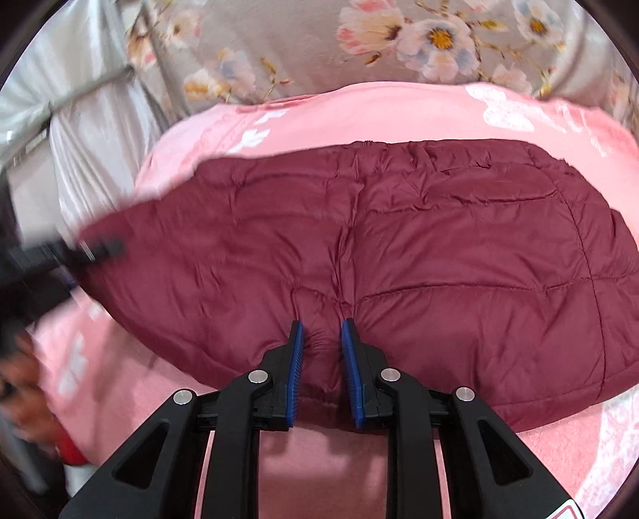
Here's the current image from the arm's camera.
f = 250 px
What is the distance between the camera and the spot at (316, 290)? Measure in cm. Reply in plain English.
Answer:
Around 14.3 cm.
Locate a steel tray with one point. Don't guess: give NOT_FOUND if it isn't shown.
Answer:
NOT_FOUND
Let me check the distance from the spot at (505, 211) to the spot at (385, 322). Measure in cm. Reply in plain English.
Answer:
Estimated: 12.5 cm.
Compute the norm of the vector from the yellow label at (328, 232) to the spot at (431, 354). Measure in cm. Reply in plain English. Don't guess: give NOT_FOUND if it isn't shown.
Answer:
NOT_FOUND
